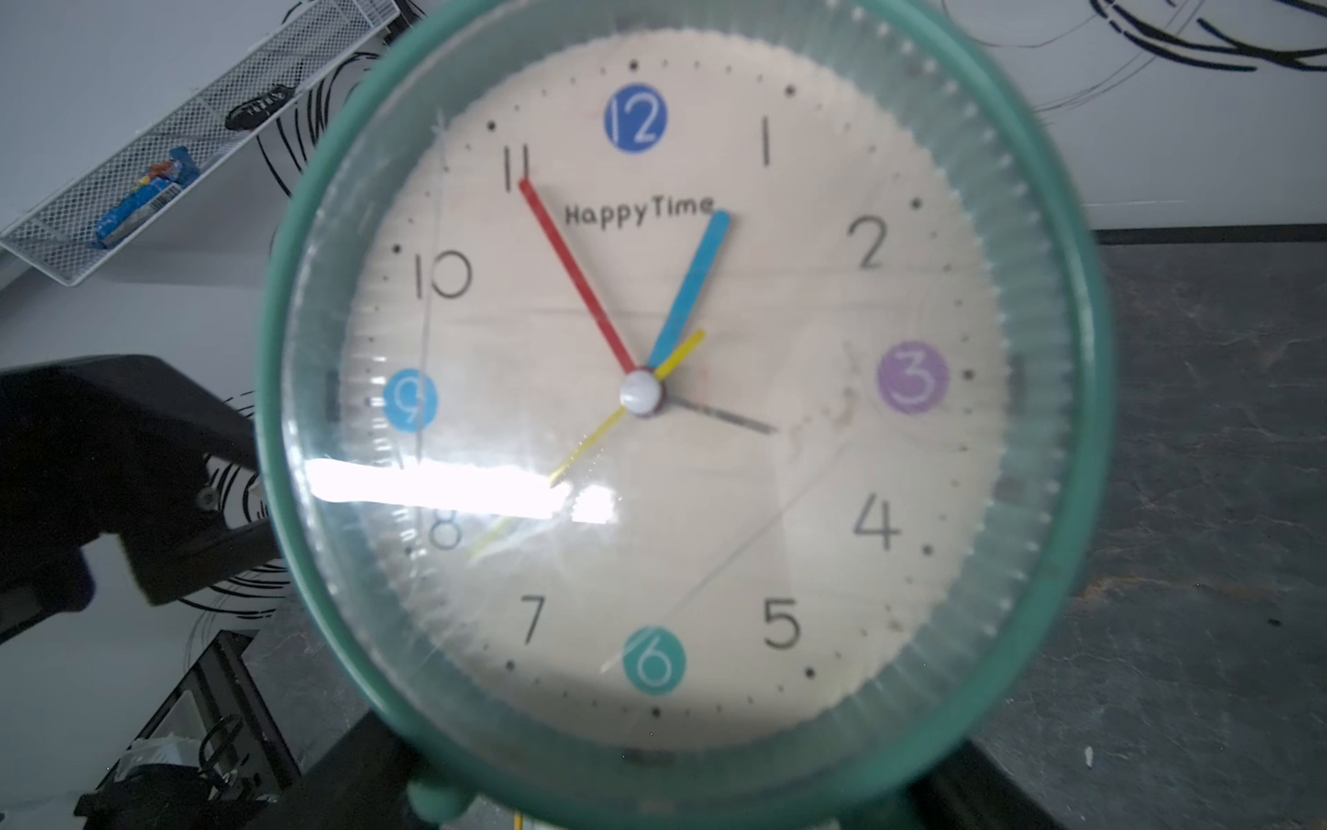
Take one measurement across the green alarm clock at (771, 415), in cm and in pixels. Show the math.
Physical size ≈ 12.6 cm
Opposite edges: (257, 415), (1111, 415)
Apparent size = 1111 − 257 = 854 px
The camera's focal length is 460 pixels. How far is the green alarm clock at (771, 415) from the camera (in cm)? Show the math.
Depth = focal length × physical size / apparent size = 460 × 12.6 / 854 = 6.8 cm
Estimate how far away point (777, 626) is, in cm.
6.7
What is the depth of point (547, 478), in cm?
7.6
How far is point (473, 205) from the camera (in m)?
0.079
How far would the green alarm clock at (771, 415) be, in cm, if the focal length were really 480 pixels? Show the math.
Depth = focal length × physical size / apparent size = 480 × 12.6 / 854 = 7.1 cm
